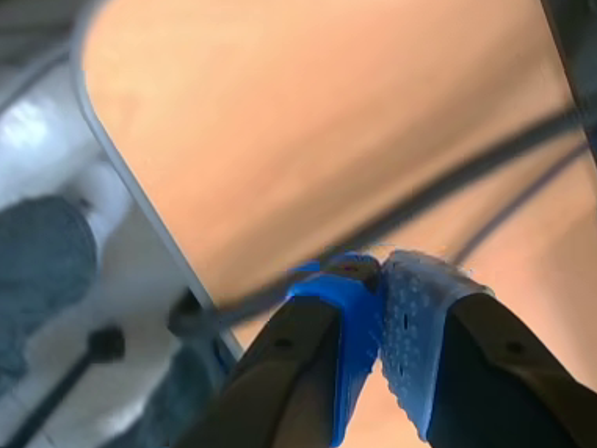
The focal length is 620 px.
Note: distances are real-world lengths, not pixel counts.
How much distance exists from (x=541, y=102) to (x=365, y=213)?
117 mm

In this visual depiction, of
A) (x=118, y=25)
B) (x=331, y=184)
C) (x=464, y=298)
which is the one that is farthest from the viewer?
(x=331, y=184)

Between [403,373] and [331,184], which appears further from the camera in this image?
[331,184]

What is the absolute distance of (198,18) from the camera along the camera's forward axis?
0.32 metres

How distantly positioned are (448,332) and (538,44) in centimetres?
28.3

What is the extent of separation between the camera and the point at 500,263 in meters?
0.38

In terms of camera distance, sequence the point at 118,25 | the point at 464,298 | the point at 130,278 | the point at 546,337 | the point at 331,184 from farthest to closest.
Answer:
the point at 130,278 > the point at 546,337 > the point at 331,184 > the point at 118,25 > the point at 464,298

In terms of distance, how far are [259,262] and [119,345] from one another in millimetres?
852

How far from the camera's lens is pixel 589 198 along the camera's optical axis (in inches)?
14.39

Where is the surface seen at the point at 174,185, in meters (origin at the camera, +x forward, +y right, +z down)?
(0.343, -0.068, -0.021)

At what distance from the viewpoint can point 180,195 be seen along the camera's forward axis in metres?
0.34

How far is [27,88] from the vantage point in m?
1.00

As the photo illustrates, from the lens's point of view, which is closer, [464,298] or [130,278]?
[464,298]

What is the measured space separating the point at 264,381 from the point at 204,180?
10.62 inches

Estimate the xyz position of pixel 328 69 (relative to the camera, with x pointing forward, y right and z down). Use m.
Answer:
(0.332, 0.016, -0.082)

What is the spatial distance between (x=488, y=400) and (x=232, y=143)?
0.27m

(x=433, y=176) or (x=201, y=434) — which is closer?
(x=201, y=434)

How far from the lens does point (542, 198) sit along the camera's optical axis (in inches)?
14.32

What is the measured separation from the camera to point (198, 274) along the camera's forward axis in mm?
358

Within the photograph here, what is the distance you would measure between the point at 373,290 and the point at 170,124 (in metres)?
0.24

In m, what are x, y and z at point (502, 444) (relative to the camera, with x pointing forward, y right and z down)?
(0.084, 0.029, 0.031)

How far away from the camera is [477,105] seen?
1.128 ft

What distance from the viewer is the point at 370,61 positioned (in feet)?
1.09
